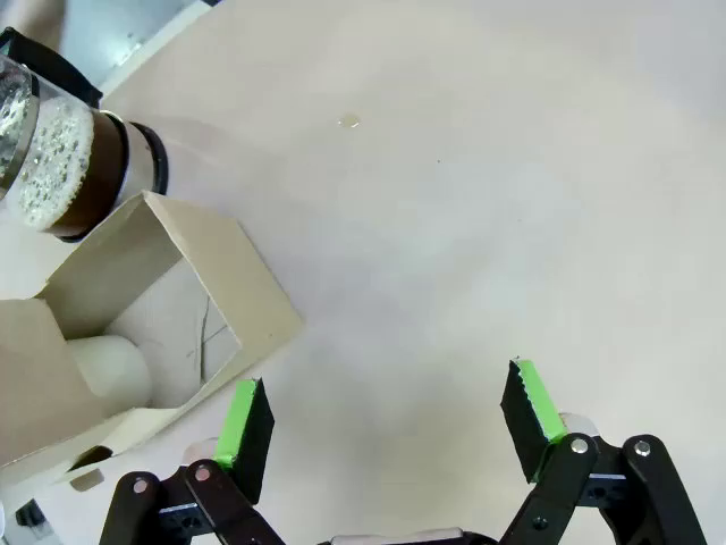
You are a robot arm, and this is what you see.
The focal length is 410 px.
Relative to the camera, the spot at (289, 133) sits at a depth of 10.0 inches.
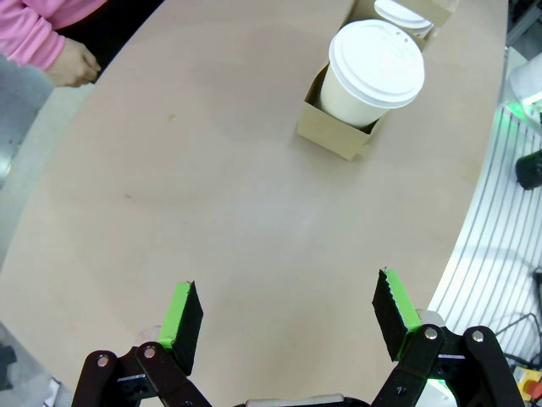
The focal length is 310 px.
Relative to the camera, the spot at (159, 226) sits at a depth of 15.3 inches.
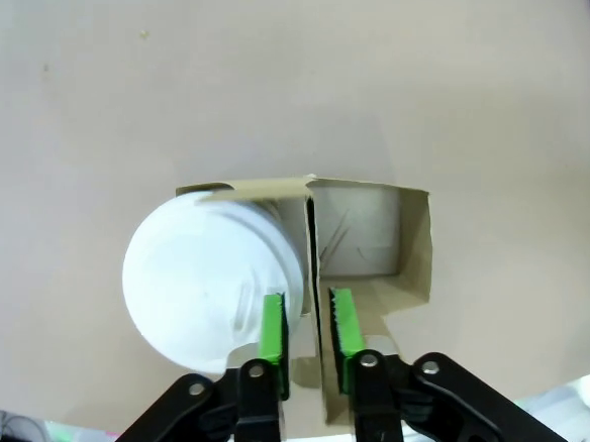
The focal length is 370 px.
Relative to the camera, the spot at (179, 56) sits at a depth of 12.7 inches.
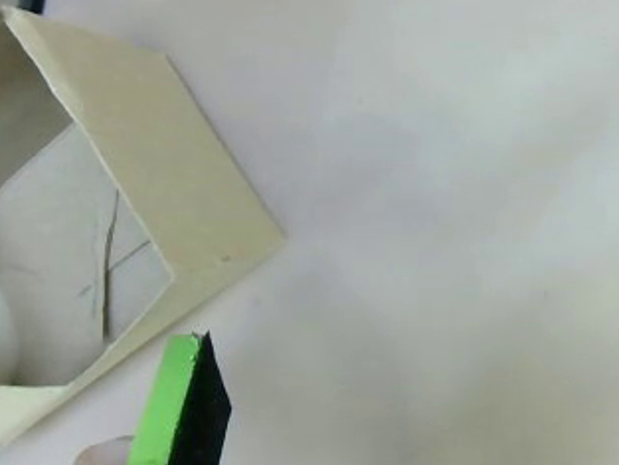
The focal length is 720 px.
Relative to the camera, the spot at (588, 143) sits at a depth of 8.7 inches.
